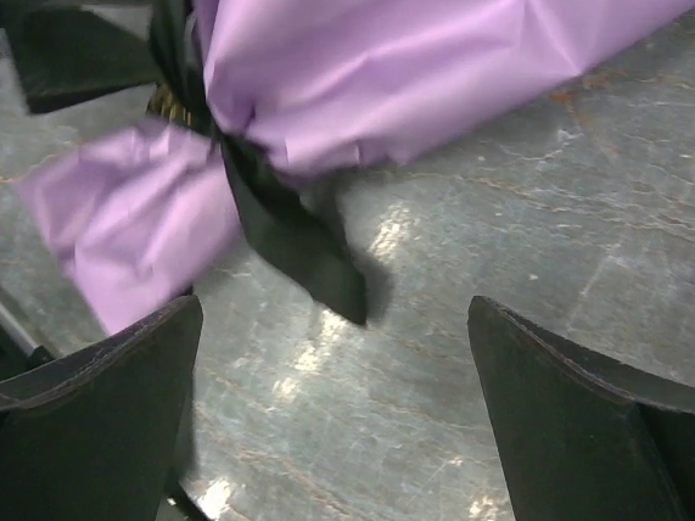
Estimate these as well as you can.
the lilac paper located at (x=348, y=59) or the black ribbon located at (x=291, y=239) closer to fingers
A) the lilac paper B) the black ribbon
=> B
